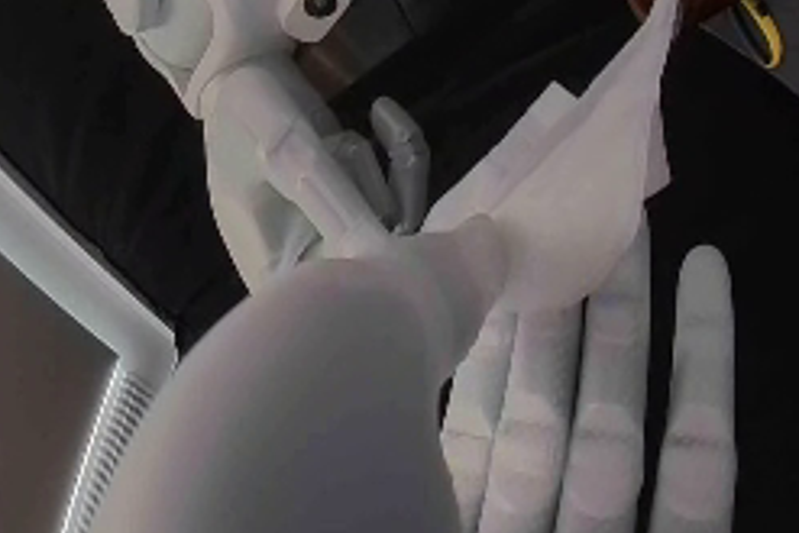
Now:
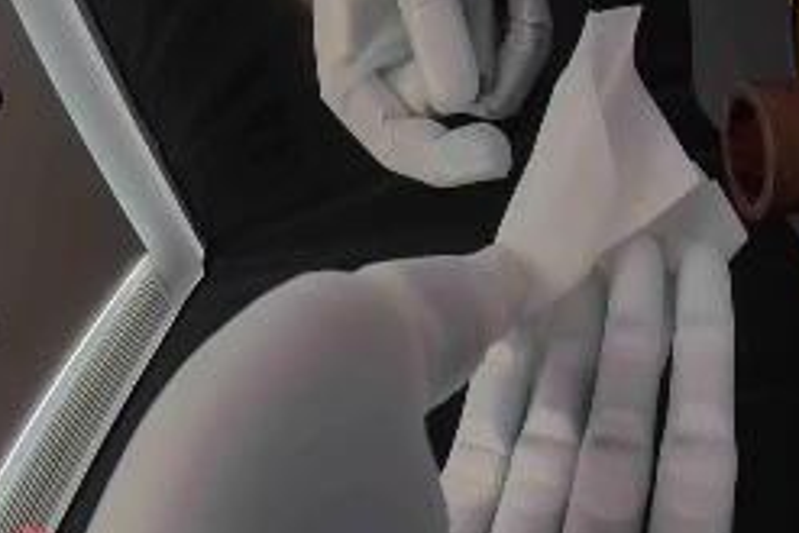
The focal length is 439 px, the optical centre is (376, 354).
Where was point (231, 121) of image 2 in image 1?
[162, 197]
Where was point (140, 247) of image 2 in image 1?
[110, 354]
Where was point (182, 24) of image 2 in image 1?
[90, 126]
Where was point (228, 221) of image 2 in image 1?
[187, 294]
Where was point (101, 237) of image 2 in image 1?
[71, 362]
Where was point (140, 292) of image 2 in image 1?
[123, 398]
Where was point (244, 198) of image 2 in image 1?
[196, 265]
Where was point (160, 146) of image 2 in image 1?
[103, 252]
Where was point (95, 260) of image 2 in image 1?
[71, 385]
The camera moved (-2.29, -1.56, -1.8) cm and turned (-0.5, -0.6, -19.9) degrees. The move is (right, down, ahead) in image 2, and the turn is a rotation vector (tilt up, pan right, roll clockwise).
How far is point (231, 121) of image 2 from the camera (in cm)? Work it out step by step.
Same point in image 1: (162, 197)
Lens distortion: too large to triangulate
Estimated depth: about 121.7 cm
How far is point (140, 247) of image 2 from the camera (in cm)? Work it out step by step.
Same point in image 1: (110, 354)
Lens distortion: too large to triangulate
Estimated depth: about 131.5 cm
